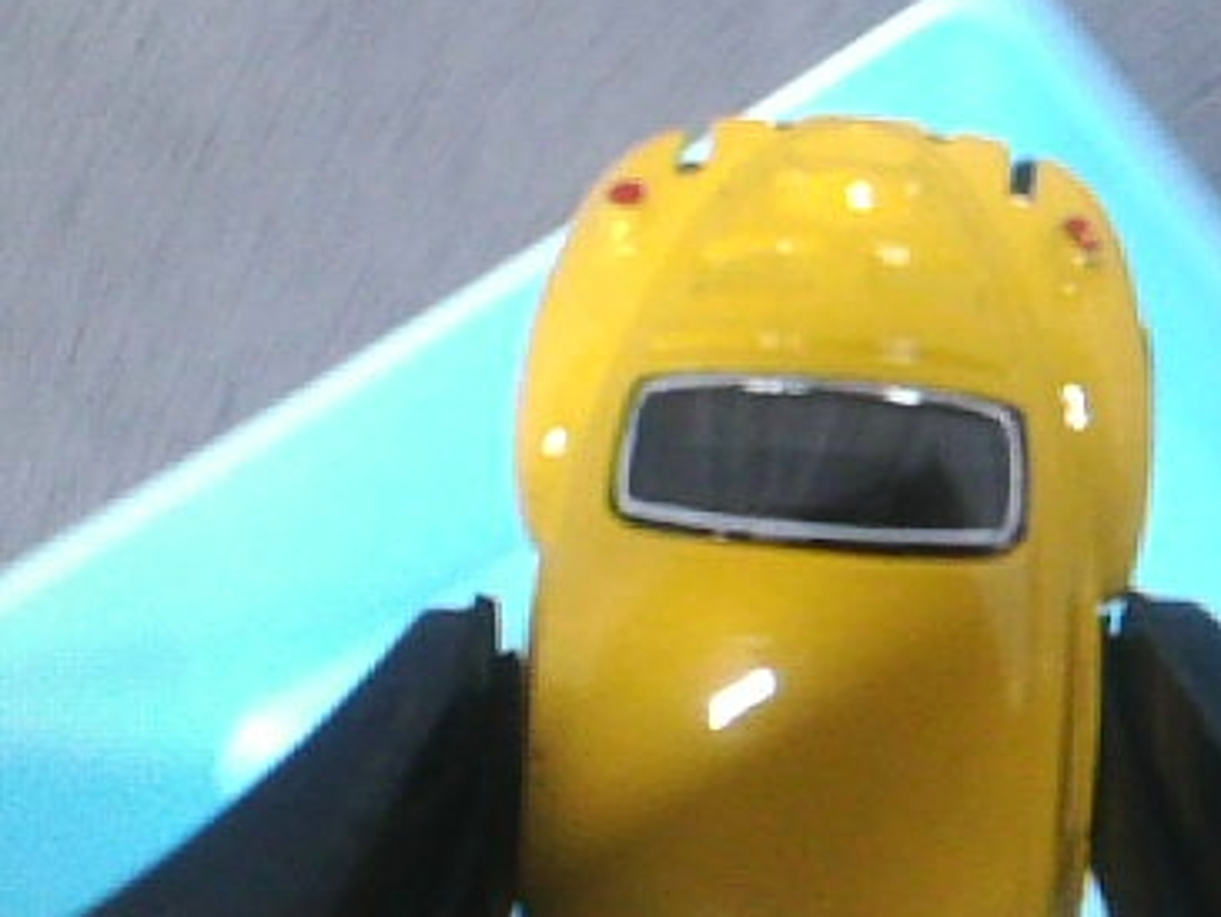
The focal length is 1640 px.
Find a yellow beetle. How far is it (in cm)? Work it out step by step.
Position in the image: (837, 399)
Opposite edges: (532, 658), (1094, 683)
Size in the image = √((1094 − 532)² + (683 − 658)²) = 563 px
Real size ≈ 3.8 cm
Distance from the camera = focal length × real size / size in the image = 1640 × 3.8 / 563 = 11.1 cm
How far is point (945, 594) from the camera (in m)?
0.10
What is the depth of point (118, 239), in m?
0.41
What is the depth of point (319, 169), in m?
0.41
